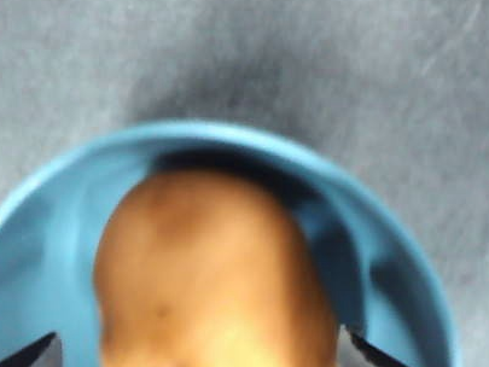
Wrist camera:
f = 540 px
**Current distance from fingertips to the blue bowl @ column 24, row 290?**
2.3 in.

